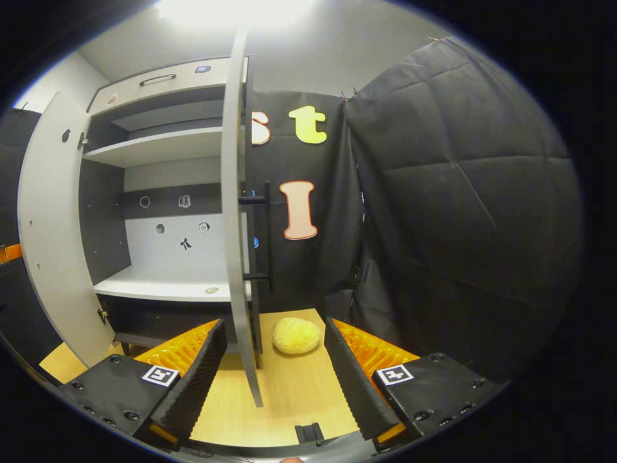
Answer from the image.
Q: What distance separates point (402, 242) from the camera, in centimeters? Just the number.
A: 73.5
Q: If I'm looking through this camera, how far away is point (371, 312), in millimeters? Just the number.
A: 871
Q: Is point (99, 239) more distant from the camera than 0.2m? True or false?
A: True
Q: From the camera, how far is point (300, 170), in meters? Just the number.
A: 0.944
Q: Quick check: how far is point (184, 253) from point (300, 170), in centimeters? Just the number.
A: 66.3
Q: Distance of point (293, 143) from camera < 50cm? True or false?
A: False
